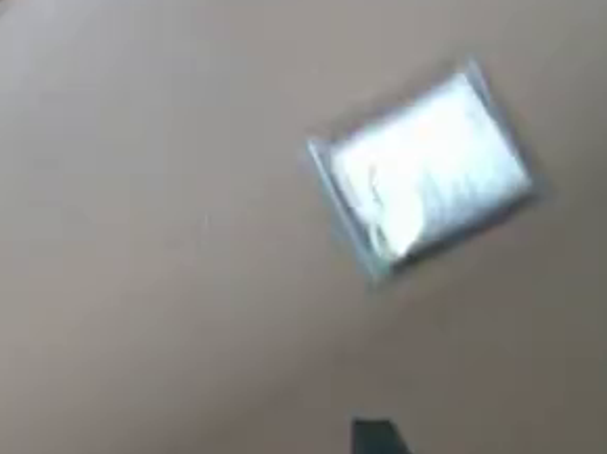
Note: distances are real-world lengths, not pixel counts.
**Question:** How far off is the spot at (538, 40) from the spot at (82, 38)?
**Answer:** 285mm.

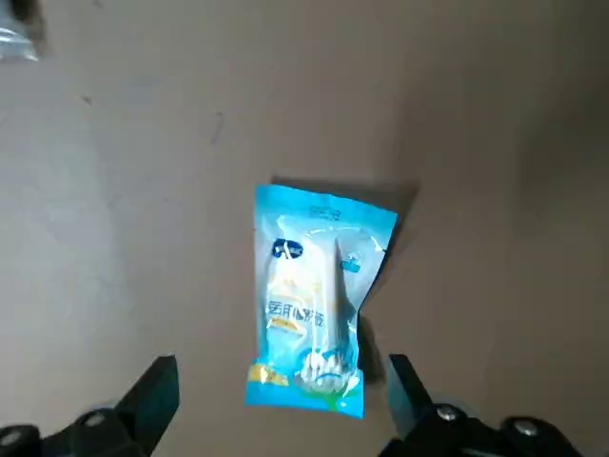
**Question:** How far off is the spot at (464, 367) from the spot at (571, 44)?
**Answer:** 233mm.

